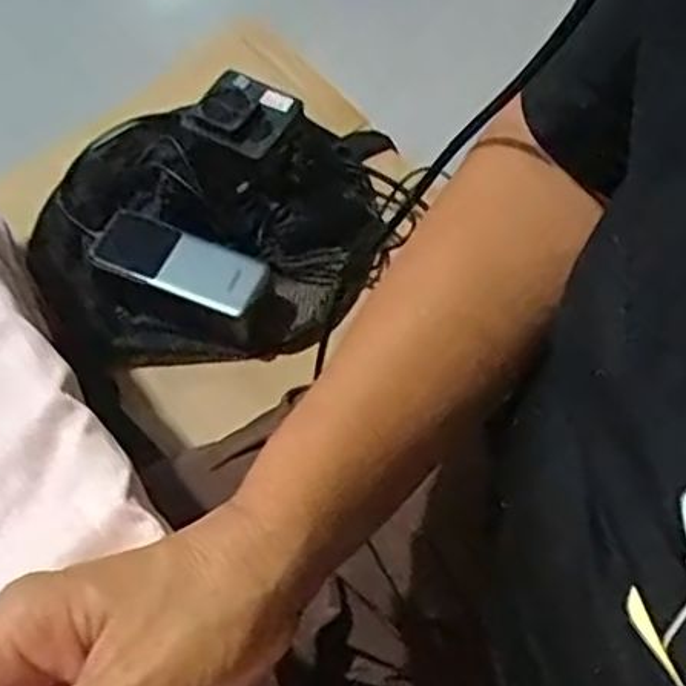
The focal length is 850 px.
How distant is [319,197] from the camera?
0.692m

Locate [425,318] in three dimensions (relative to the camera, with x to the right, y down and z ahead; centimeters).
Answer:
(3.4, -1.0, 34.6)

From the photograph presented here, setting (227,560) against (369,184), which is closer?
(227,560)

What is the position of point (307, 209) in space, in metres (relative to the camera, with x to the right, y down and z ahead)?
(-0.028, -0.108, 0.689)

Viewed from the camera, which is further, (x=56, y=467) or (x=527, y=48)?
(x=527, y=48)

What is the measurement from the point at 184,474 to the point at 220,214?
9.52 inches

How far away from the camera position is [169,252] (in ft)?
2.117

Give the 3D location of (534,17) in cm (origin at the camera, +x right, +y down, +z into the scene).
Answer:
(43.3, -73.6, 188.8)

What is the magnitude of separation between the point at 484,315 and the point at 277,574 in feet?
0.434

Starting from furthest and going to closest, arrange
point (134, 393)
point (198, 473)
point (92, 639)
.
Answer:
point (134, 393) > point (198, 473) > point (92, 639)

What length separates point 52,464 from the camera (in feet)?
1.172

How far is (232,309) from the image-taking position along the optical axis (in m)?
0.617

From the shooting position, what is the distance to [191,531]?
300mm

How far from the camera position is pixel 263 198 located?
67.9cm

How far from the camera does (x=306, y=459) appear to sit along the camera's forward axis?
0.310m

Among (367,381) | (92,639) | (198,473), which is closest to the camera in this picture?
(92,639)

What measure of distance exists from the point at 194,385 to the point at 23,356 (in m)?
0.266

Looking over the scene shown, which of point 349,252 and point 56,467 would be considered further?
point 349,252

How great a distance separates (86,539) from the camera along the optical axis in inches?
13.50

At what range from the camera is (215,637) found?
0.271 meters

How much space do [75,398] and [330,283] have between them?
0.317 metres

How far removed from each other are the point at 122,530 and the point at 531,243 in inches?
8.00

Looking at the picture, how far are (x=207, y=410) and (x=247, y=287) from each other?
0.096 m
